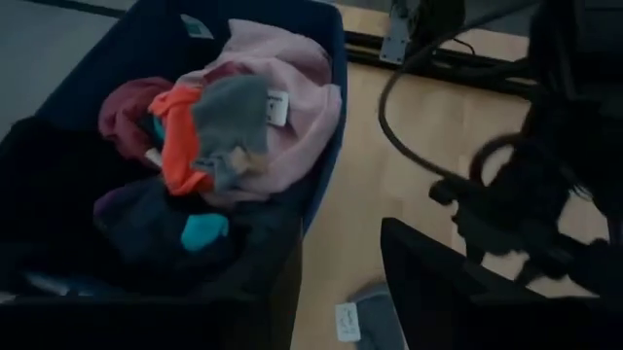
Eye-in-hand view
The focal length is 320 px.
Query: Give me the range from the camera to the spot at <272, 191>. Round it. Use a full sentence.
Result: From the lens, the spot at <272, 191> is about 31 centimetres away.
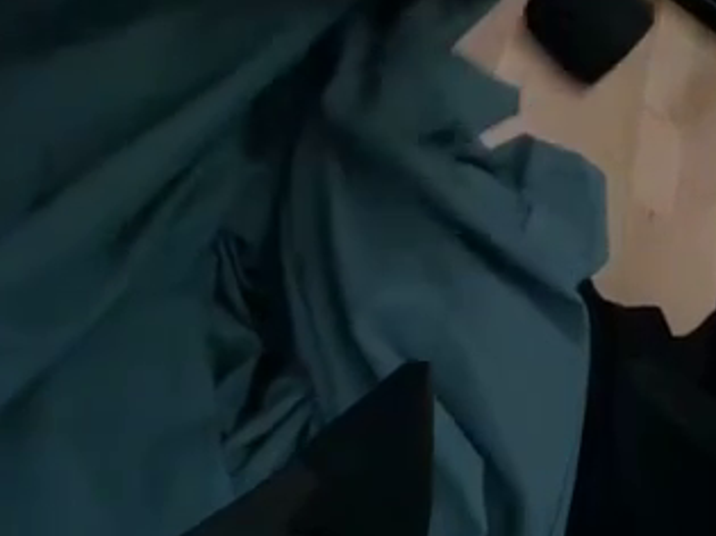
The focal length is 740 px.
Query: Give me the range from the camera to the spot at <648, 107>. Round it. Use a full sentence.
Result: From the lens, the spot at <648, 107> is about 57 centimetres away.
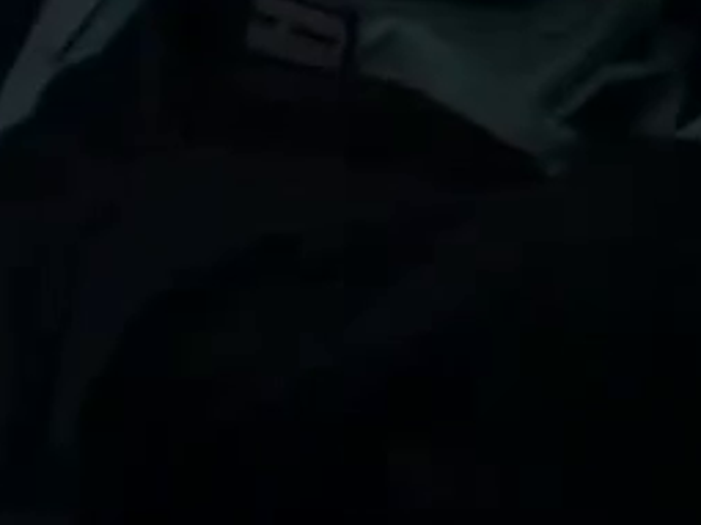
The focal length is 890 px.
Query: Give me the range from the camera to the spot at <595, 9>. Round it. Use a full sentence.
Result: From the lens, the spot at <595, 9> is about 25 centimetres away.
